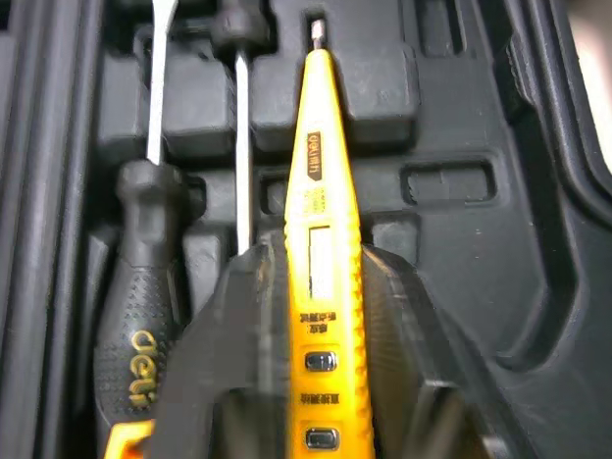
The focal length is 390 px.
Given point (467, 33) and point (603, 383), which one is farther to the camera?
point (467, 33)

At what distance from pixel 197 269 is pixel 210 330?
0.049 m

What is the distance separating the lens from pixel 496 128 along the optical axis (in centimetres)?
12.0

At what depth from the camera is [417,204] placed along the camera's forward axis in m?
0.121

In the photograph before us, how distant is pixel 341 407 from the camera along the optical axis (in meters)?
0.081

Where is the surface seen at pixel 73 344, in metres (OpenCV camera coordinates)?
(-0.062, 0.031, 0.103)

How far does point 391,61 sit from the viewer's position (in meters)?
0.113

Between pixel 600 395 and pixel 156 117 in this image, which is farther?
pixel 156 117

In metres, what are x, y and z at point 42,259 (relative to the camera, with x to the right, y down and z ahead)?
(-0.072, 0.008, 0.105)

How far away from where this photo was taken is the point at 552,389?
0.094 metres

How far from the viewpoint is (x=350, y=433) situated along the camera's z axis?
7.9 cm

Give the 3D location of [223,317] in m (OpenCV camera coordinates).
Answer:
(-0.014, 0.015, 0.065)

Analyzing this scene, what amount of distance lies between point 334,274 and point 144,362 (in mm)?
53

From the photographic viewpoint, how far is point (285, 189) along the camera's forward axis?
0.411 ft

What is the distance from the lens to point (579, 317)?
0.096m

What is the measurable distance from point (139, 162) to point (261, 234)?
42 mm

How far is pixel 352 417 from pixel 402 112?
80 millimetres

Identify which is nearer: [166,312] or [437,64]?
[166,312]

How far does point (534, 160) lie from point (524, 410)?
0.067 meters

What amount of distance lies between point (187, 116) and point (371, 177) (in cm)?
6.0

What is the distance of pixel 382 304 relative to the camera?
0.246 feet
